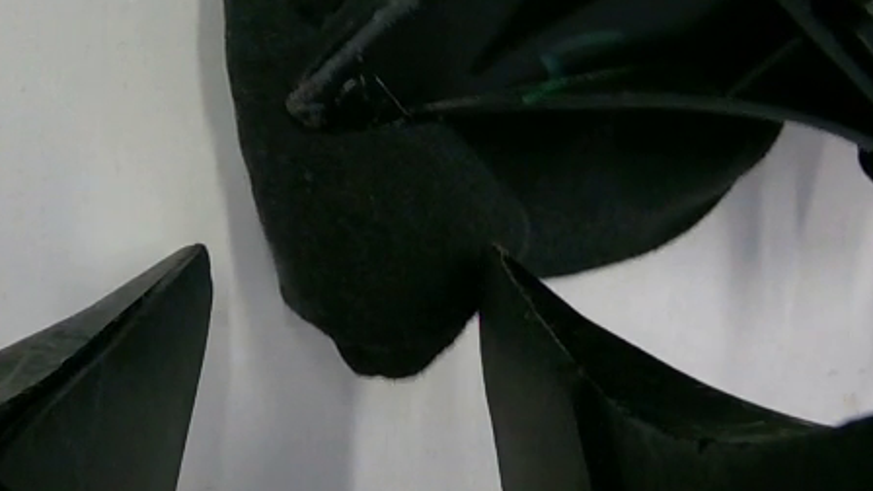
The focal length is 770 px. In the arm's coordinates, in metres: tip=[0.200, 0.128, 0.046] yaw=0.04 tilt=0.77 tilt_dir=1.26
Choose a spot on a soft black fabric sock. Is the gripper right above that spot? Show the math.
Soft black fabric sock: pixel (380, 219)
Where the gripper would land: (333, 259)
Error right in the picture ≈ 0.009 m
Error up in the picture ≈ 0.008 m
Picture right, in the arm's axes = (cos(yaw), sin(yaw)) = (cos(0.04), sin(0.04)) = (0.999, 0.040)
Picture up, in the arm's axes = (-sin(yaw), cos(yaw)) = (-0.040, 0.999)
Move = error right × picture right + error up × picture up = 0.009 × (0.999, 0.040) + 0.008 × (-0.040, 0.999) = (0.009, 0.008) m
New position = tip + move = (0.200, 0.128) + (0.009, 0.008) = (0.209, 0.136) m
Distance to move = √(0.009² + 0.008²) = 0.012 m
Lined up (within 0.02 m)? 0.012 < 0.02, so yes
